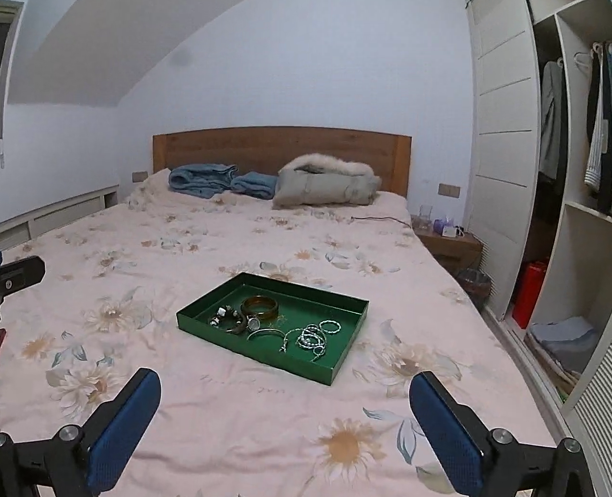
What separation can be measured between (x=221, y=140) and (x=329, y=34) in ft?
3.616

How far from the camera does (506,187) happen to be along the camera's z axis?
4.510 ft

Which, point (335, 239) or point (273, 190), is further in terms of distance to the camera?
point (273, 190)

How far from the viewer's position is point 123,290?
0.606 metres

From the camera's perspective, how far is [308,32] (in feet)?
5.522

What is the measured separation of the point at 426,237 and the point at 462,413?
170.5cm

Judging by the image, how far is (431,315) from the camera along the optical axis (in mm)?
578

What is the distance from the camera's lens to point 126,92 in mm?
1884

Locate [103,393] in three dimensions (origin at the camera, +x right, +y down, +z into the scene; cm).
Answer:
(-28.8, 19.9, 30.7)

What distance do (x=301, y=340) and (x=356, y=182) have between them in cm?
116.5

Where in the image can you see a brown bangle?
(261, 304)

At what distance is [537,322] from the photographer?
1.100 m

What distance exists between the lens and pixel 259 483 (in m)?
0.231

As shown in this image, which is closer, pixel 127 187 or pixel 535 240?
pixel 535 240

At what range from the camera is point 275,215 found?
4.649 feet

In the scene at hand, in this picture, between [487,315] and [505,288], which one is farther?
[487,315]

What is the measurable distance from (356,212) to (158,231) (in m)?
0.928

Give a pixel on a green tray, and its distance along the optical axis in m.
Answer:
(255, 349), 0.423 m

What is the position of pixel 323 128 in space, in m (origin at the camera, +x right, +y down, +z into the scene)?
(0.122, -0.803, 1.846)
